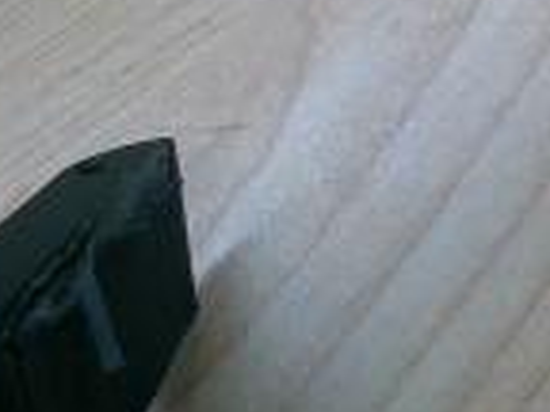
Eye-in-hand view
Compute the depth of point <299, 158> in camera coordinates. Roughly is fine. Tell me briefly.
It's roughly 4 inches from the lens.

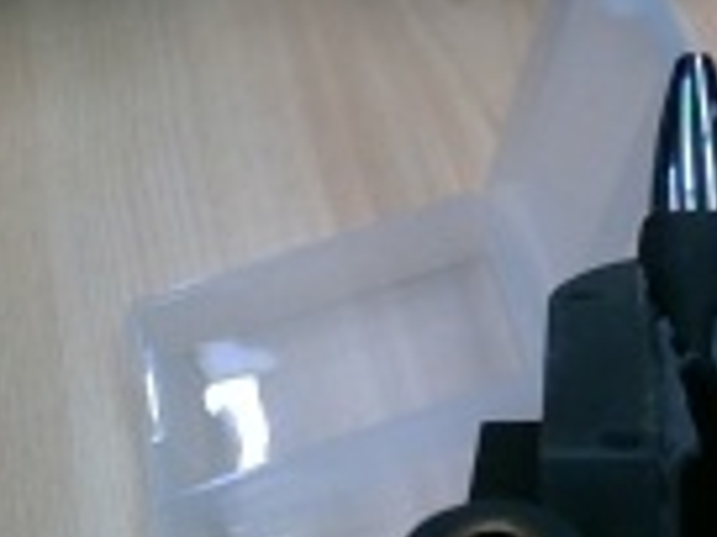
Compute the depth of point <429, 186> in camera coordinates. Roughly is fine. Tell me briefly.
It's roughly 10 inches from the lens.

